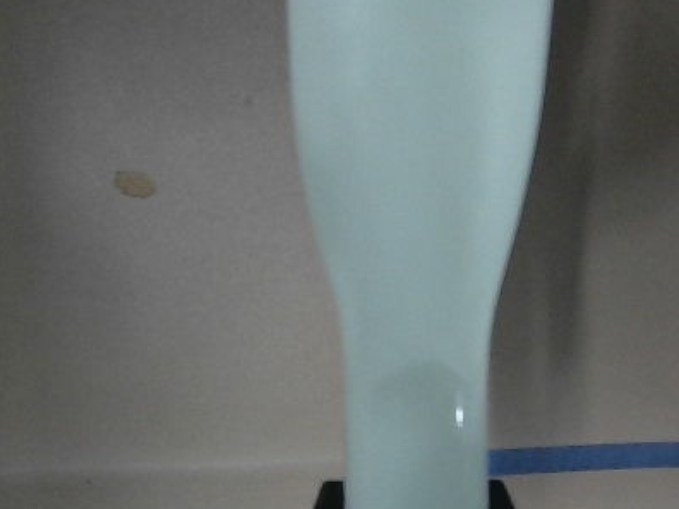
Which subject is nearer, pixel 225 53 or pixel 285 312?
pixel 225 53

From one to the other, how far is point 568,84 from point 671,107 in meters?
0.028

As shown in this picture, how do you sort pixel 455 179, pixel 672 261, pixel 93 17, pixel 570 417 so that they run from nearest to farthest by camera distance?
1. pixel 455 179
2. pixel 93 17
3. pixel 672 261
4. pixel 570 417

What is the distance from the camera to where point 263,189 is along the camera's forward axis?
0.682 feet

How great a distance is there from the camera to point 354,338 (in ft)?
0.466

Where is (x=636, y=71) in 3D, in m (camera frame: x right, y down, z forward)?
(0.074, -0.046, 0.196)

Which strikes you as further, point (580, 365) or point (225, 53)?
point (580, 365)

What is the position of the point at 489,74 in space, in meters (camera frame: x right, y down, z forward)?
(0.026, -0.032, 0.139)

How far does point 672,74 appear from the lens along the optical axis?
0.197m

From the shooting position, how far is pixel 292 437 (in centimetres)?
24.4

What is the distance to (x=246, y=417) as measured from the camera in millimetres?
240

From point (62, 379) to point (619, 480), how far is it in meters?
0.175

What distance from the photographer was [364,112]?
13.9cm

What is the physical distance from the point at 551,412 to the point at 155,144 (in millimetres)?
140

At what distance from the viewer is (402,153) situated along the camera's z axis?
0.138 metres

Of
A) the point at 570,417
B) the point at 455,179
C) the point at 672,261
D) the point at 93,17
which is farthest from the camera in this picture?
the point at 570,417

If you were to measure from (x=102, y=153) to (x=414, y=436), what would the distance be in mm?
115

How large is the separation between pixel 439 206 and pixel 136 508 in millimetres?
166

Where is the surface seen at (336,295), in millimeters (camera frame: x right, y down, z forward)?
(0, 8, 147)

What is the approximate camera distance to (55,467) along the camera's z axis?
246 millimetres

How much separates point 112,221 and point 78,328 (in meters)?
0.035

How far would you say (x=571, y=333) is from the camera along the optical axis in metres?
0.229

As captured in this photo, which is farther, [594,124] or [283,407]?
[283,407]
